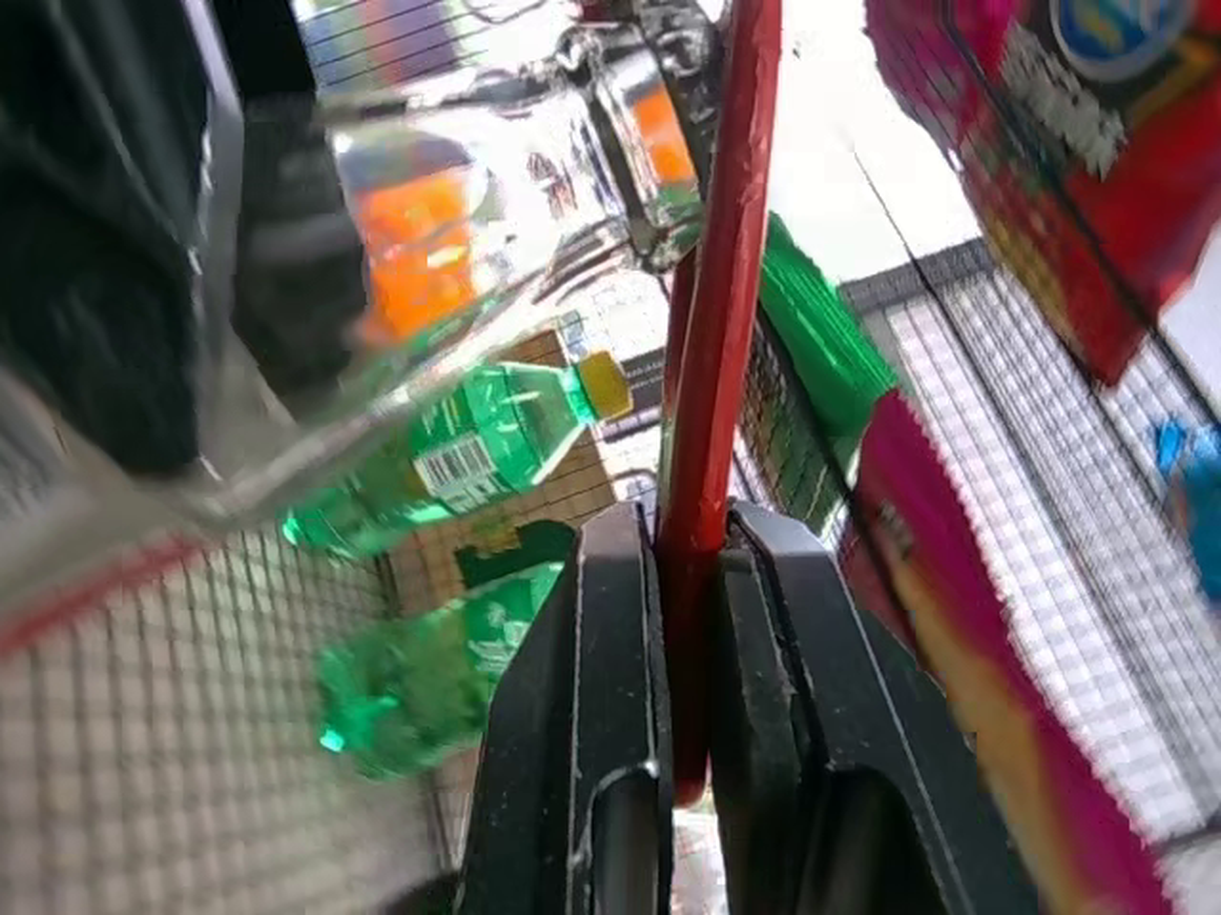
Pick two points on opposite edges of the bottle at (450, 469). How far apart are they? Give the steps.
Physical size ≈ 14.7 cm
Edges: (339, 556), (601, 352)
Apparent size = √((601 − 339)² + (556 − 352)²) = 332 px
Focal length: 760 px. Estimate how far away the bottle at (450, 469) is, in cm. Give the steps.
Distance from the camera = focal length × physical size ÷ apparent size = 760 × 14.7 ÷ 332 = 33.7 cm
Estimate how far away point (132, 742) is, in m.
0.184
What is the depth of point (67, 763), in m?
0.165
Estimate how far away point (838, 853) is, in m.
0.061
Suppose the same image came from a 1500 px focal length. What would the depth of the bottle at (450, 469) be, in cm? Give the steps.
Distance from the camera = focal length × physical size ÷ apparent size = 1500 × 14.7 ÷ 332 = 66.4 cm
